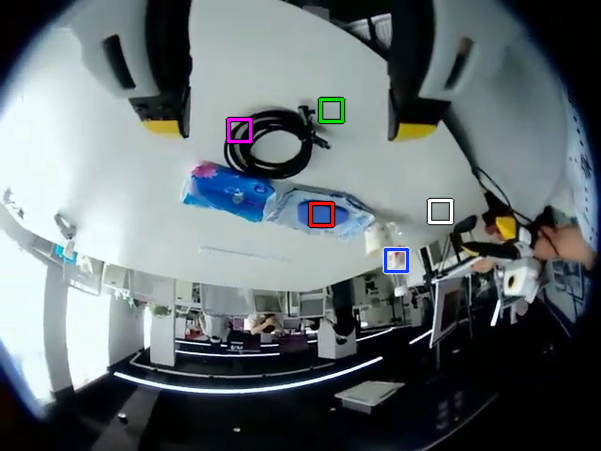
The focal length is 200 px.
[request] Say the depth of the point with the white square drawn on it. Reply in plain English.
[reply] Estimated at 0.404 m.
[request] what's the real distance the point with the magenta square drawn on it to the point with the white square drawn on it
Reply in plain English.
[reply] Roughly 0.494 m in a straight line.
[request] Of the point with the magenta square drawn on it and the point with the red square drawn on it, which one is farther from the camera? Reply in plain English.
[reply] My answer is the point with the red square drawn on it.
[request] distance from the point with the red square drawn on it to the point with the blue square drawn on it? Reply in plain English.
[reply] ~0.207 m
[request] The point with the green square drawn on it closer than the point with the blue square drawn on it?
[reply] yes
